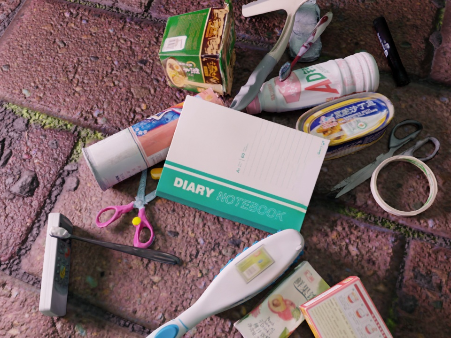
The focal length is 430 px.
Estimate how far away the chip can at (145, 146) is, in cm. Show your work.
Edges: (91, 171), (225, 104)
Real span across the line of sight ≈ 22.4 cm
Apparent span = √((225 - 91)² + (171 - 104)²) = 150 px
Depth = focal length · real span / apparent span = 430 · 22.4 / 150 = 64.2 cm
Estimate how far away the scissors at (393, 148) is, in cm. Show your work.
Edges: (330, 189), (440, 144)
Real span across the line of sight ≈ 17.5 cm
Apparent span = √((440 - 330)² + (189 - 144)²) = 119 px
Depth = focal length · real span / apparent span = 430 · 17.5 / 119 = 63.2 cm
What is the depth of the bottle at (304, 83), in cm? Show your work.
Edges: (245, 108), (378, 75)
Real span across the line of sight ≈ 21.2 cm
Apparent span = √((378 - 245)² + (108 - 75)²) = 137 px
Depth = focal length · real span / apparent span = 430 · 21.2 / 137 = 66.5 cm
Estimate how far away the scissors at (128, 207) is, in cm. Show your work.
Edges: (146, 169), (146, 248)
Real span across the line of sight ≈ 11.7 cm
Apparent span = 248 - 169 = 79 px
Depth = focal length · real span / apparent span = 430 · 11.7 / 79 = 63.7 cm
